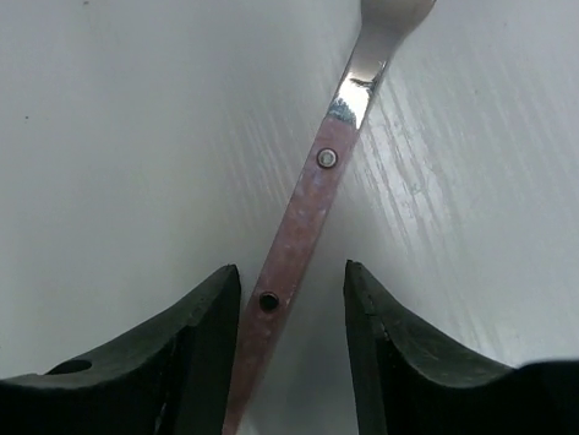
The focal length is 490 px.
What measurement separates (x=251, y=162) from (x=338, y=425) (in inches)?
3.41

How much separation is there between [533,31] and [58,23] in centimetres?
15.7

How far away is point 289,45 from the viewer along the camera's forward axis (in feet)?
0.510

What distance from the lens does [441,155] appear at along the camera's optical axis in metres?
0.148

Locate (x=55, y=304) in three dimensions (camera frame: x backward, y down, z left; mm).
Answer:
(-164, 29, 78)

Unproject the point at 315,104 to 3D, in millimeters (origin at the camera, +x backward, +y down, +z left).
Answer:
(-153, -36, -8)

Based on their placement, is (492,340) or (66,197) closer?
(492,340)

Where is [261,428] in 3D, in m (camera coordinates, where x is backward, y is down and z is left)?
(-0.153, 0.066, 0.009)

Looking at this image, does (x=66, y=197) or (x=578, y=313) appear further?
(x=66, y=197)

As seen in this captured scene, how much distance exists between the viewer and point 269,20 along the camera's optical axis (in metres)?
0.157

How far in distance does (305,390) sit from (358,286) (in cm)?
5.0

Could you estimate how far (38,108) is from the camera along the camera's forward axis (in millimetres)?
167

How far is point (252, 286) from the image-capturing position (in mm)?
152

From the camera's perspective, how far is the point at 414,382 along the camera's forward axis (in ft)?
0.204

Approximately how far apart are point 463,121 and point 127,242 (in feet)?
0.374

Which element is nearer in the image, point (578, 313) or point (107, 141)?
point (578, 313)

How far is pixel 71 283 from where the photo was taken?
0.536 ft

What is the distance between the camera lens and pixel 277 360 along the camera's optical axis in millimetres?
153

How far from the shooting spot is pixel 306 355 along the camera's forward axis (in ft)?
0.497

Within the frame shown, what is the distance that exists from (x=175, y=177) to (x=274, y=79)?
45 millimetres

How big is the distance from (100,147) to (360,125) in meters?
0.086
